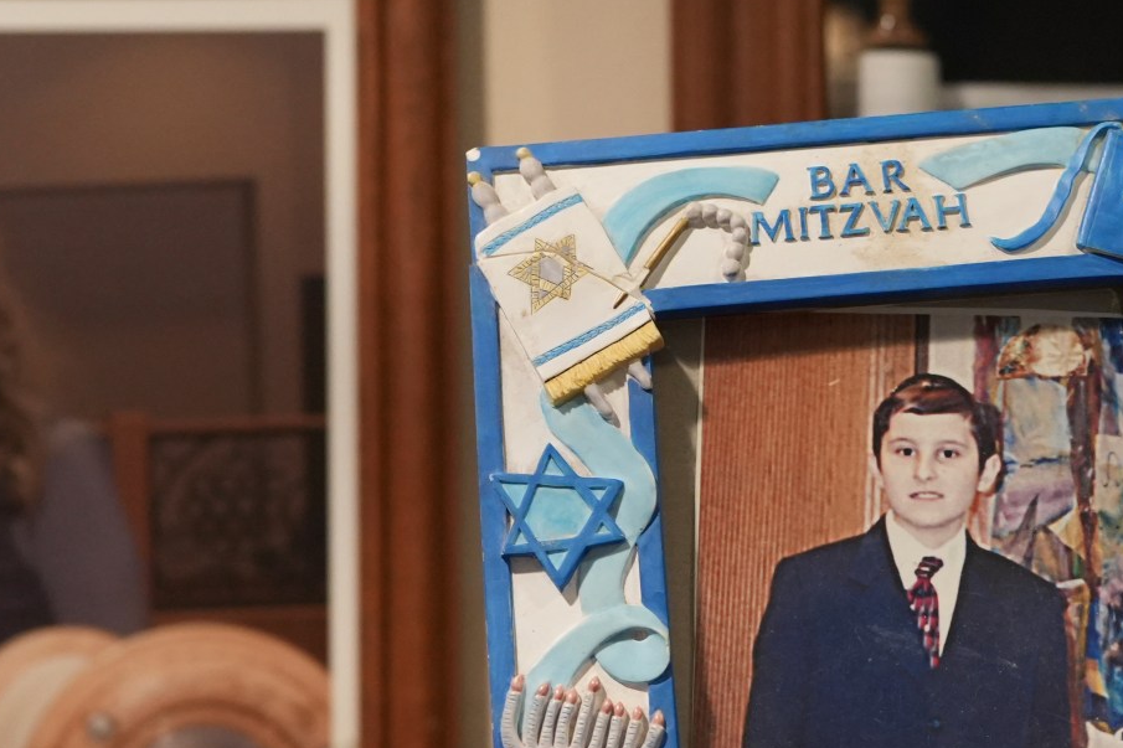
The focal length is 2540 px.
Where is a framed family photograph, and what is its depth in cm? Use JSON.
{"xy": [900, 614], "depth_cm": 53.7}
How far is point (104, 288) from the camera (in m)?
0.76
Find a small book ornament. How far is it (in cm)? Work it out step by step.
Position in the image: (563, 290)
Endpoints: (525, 153), (604, 372)
Size in pixels = sqrt((604 - 525)^2 + (372 - 153)^2) = 233 px
True size ≈ 4.9 cm
Depth = focal length * true size / size in pixels = 2540 * 4.9 / 233 = 53.4 cm
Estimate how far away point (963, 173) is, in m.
0.55
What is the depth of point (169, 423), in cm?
75.7
